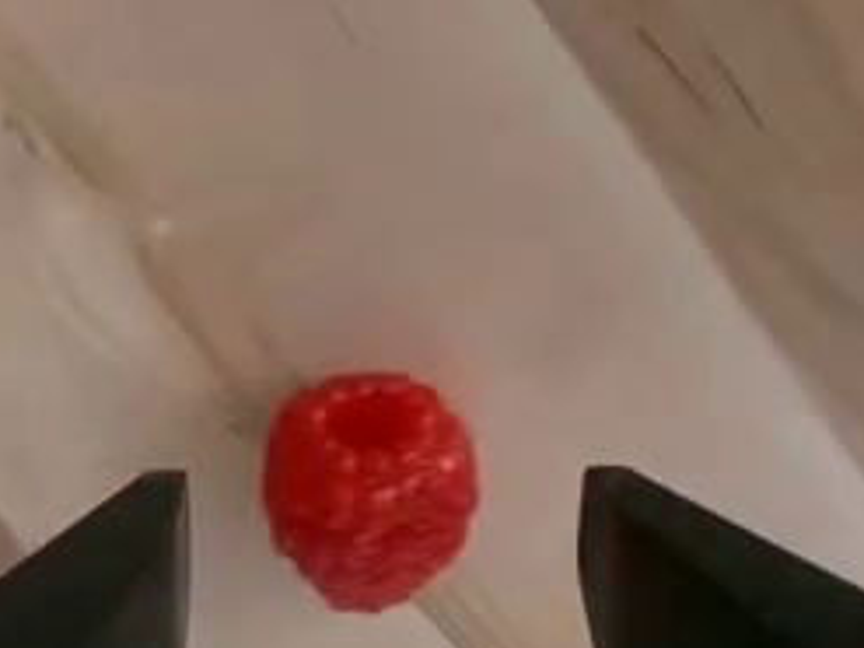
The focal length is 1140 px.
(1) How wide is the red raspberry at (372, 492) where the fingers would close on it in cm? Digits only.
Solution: 2.4
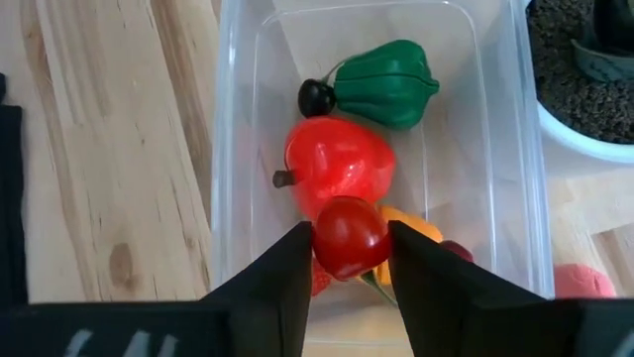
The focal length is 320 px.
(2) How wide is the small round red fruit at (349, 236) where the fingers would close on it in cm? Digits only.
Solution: 2.3
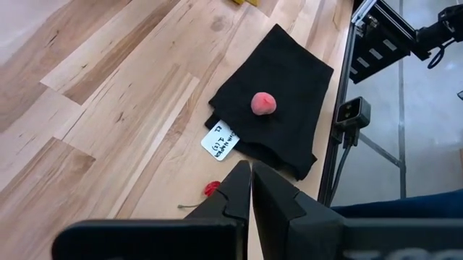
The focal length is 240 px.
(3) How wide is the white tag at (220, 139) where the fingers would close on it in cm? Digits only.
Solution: 4.1
